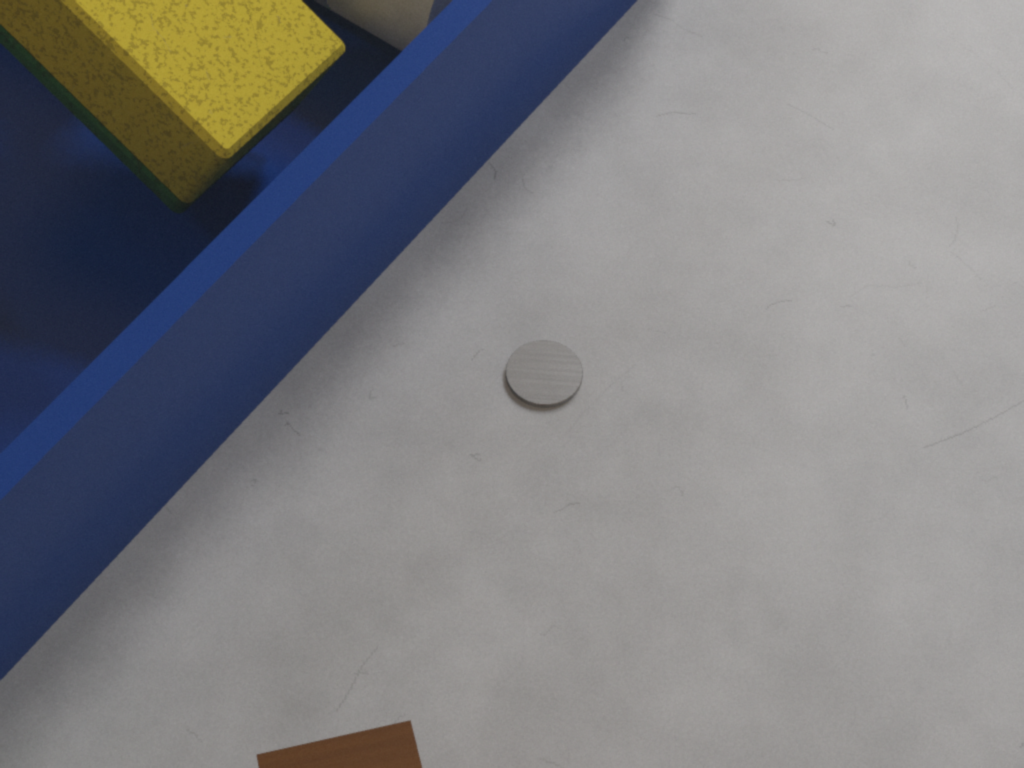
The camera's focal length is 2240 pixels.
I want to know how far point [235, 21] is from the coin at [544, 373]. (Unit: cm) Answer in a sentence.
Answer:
From point [235, 21] to the coin at [544, 373] it is 13.8 cm.
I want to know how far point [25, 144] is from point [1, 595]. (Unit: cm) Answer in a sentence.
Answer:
From point [25, 144] to point [1, 595] it is 18.1 cm.
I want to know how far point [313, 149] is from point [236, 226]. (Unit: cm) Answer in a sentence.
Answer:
From point [313, 149] to point [236, 226] it is 3.3 cm.
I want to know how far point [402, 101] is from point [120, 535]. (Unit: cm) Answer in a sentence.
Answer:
From point [402, 101] to point [120, 535] it is 14.6 cm.
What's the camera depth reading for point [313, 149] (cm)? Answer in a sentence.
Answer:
The depth of point [313, 149] is 62.2 cm.
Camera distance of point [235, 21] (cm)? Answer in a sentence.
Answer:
The range from the camera to point [235, 21] is 65.4 cm.
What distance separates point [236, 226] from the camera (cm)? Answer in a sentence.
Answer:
The scene depth at point [236, 226] is 60.7 cm.
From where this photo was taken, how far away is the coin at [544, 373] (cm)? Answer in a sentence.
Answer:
As far as I can tell, the coin at [544, 373] is 67.1 cm from the camera.
